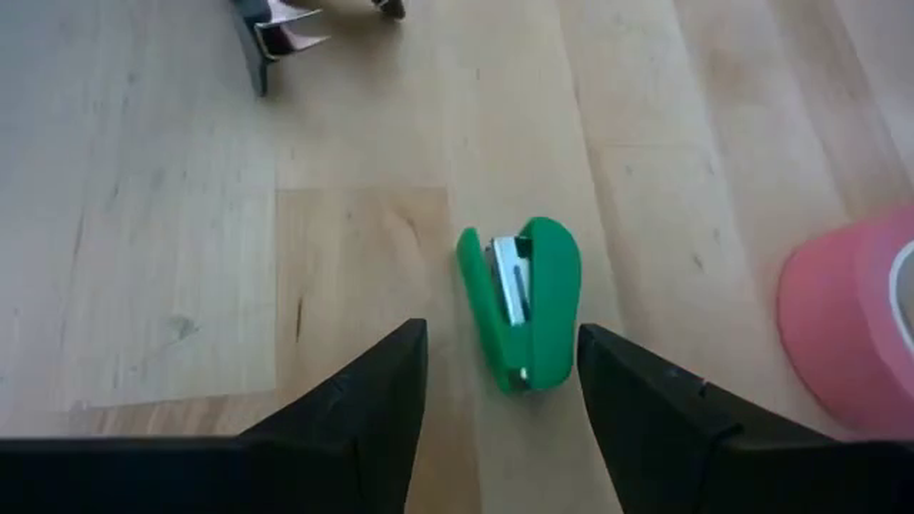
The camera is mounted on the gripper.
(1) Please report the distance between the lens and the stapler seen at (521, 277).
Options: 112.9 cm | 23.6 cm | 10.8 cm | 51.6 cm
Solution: 10.8 cm
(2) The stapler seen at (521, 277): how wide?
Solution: 2.5 cm
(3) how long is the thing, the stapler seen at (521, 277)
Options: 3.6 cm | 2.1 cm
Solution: 3.6 cm
